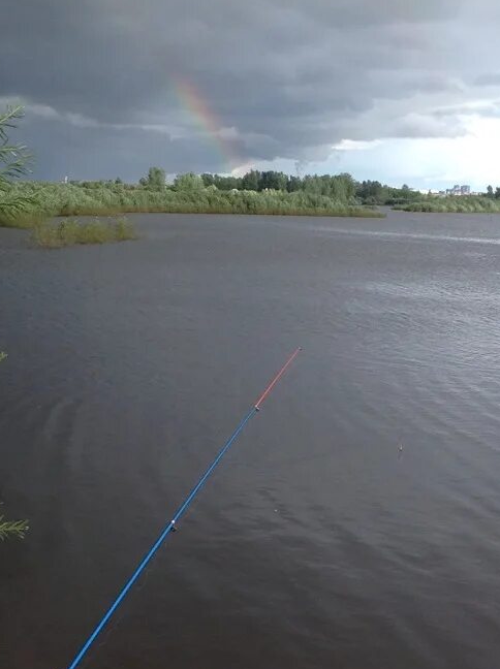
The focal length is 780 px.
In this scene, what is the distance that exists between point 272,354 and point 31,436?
7.56 m

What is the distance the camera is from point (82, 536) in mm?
9176

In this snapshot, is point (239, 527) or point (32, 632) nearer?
point (32, 632)

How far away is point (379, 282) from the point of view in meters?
33.4

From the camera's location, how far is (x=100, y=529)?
30.8 ft

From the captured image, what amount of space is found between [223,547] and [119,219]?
47220 mm

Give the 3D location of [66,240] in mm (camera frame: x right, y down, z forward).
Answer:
(-10510, -5447, 44667)

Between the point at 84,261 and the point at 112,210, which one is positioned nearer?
the point at 84,261

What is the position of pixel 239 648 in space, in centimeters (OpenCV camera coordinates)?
(-10, 277, 710)

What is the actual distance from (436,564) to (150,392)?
24.9 feet

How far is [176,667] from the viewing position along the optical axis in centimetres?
679

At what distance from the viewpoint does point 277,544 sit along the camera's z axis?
915cm

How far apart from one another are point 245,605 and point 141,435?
5260mm

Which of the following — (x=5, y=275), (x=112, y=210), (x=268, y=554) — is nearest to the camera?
(x=268, y=554)

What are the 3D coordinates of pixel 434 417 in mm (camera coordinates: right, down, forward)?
(3262, 1456, 14008)

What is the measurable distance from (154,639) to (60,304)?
17826mm

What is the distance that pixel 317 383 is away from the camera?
16214 mm

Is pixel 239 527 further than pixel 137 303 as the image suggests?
No

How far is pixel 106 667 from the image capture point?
266 inches

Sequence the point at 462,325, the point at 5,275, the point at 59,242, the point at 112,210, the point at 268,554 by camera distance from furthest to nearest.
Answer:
1. the point at 112,210
2. the point at 59,242
3. the point at 5,275
4. the point at 462,325
5. the point at 268,554

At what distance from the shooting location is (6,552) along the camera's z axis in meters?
8.69

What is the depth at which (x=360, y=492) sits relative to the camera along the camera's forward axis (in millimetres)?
10613

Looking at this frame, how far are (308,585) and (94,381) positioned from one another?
8.35m
